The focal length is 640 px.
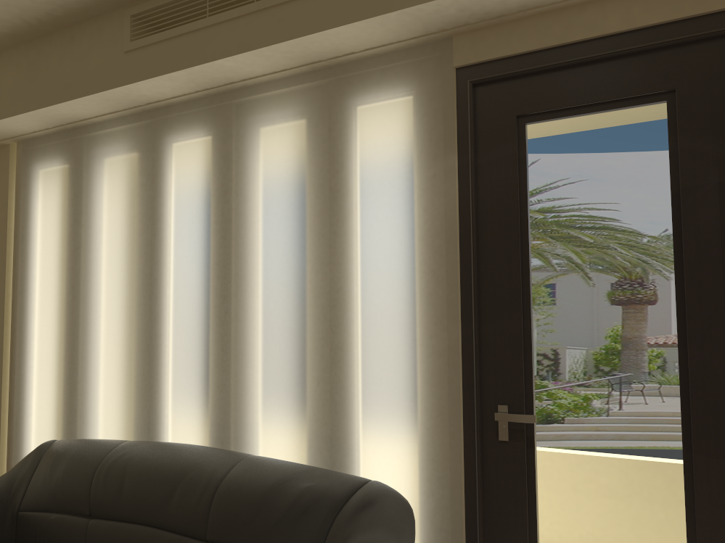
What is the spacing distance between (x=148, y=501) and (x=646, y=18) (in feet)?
8.61

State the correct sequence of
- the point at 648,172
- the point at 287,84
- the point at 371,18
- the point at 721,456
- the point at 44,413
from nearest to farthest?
the point at 721,456 < the point at 648,172 < the point at 371,18 < the point at 287,84 < the point at 44,413

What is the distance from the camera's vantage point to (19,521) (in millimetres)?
3011

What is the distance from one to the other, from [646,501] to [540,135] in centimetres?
135

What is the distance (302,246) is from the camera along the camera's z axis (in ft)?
9.37

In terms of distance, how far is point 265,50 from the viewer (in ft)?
8.86

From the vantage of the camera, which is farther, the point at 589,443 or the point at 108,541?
the point at 108,541

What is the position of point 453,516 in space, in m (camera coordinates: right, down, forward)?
(0.35, 0.93, 2.43)

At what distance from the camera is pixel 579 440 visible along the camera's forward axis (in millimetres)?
2293

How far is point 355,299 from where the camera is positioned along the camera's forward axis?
2.70 metres

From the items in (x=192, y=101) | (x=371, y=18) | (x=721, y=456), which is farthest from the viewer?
(x=192, y=101)

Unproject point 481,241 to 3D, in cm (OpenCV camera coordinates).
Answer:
(46, -12, 249)

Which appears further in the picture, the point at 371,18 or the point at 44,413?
the point at 44,413

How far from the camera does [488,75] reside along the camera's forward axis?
8.17 feet

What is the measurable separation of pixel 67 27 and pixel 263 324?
6.19 feet

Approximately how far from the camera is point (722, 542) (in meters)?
2.03

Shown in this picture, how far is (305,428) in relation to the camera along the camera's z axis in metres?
2.78

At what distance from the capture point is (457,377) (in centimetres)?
246

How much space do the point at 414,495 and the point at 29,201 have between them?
114 inches

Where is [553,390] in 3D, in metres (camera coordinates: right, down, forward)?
(0.70, 0.44, 2.35)

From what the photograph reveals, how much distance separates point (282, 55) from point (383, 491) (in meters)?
1.82

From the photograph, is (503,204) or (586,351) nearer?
(586,351)

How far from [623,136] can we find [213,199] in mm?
1866
